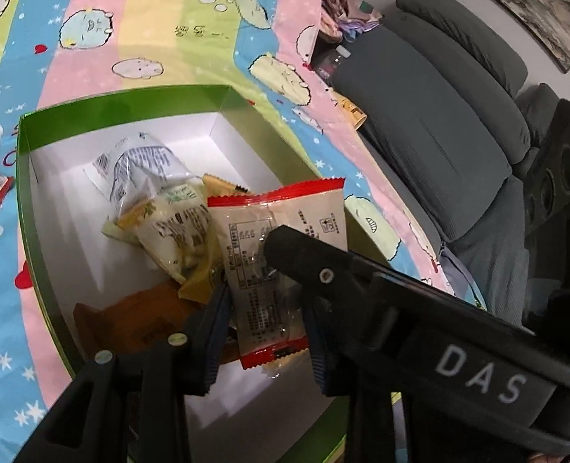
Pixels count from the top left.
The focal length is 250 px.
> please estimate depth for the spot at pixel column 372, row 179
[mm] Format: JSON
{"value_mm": 458}
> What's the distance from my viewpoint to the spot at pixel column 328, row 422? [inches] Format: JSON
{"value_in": 4.5}
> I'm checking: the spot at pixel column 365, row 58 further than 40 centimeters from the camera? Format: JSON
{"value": true}
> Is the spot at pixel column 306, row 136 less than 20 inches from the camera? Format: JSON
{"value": true}
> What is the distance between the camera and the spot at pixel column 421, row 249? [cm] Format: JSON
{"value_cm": 43.7}
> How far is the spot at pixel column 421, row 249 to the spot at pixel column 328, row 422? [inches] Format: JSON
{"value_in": 16.1}
